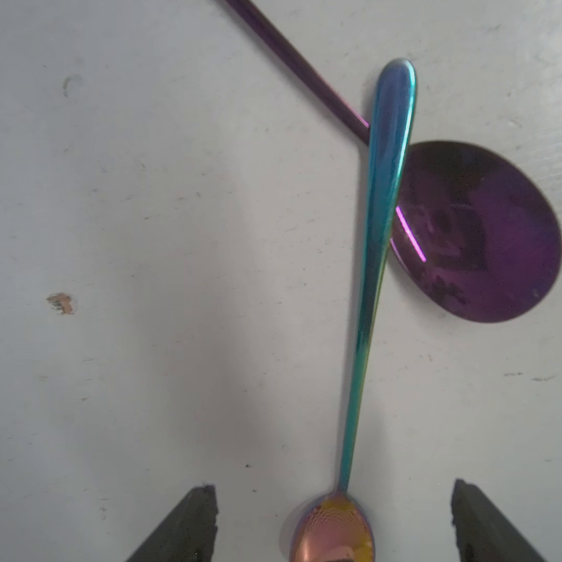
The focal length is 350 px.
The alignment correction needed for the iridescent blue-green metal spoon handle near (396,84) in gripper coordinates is 2.1 cm to the right and 9.2 cm up.
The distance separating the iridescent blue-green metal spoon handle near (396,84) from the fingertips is 10.4 cm.
